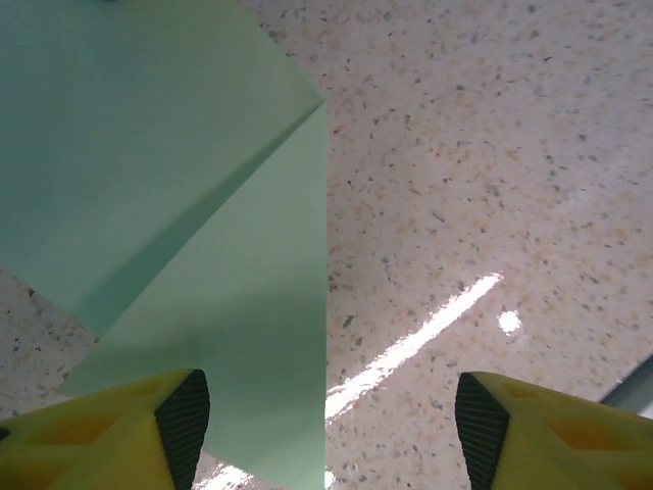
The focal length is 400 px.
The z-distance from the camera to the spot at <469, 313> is 6 inches.
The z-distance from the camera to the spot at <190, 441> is 3 inches.
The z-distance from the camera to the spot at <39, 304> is 5 inches.
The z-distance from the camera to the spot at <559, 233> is 7 inches.
